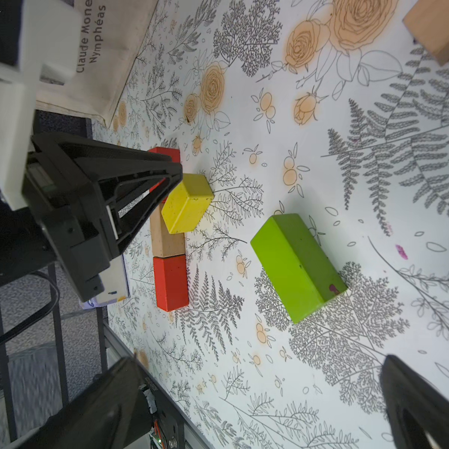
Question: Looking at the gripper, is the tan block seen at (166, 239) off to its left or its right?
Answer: left

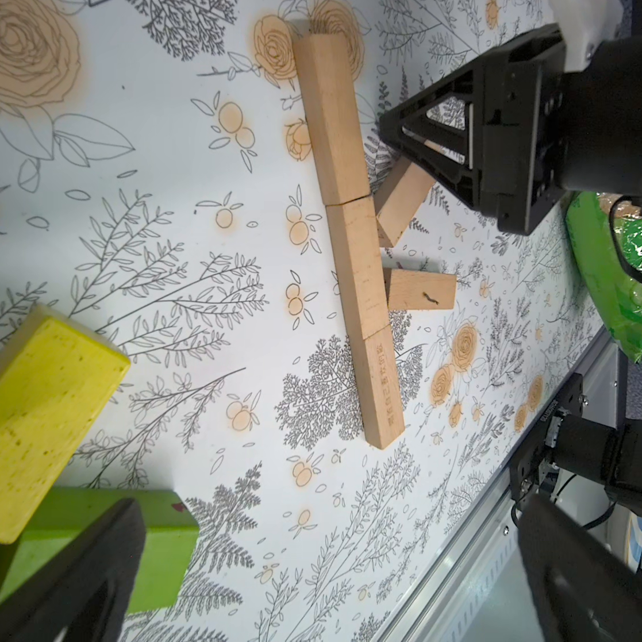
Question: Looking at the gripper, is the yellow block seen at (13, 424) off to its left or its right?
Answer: left

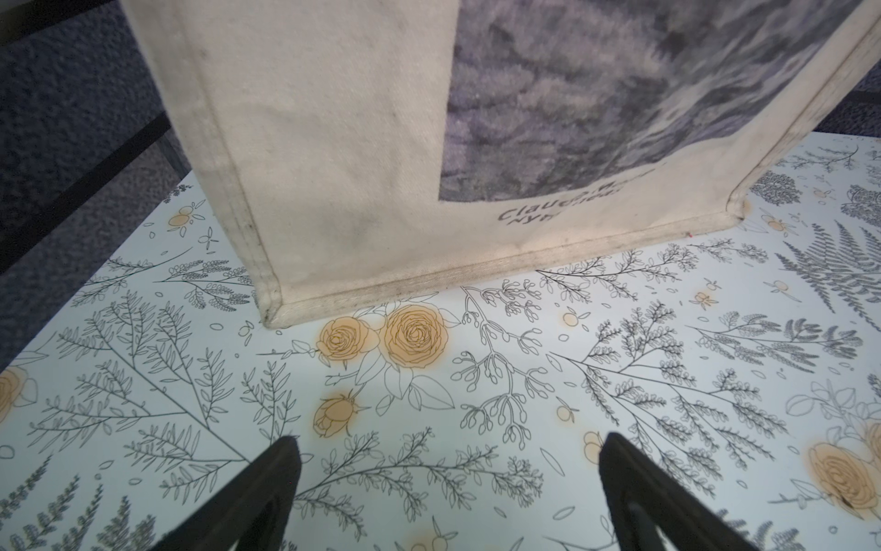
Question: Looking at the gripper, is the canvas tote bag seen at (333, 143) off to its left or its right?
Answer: left

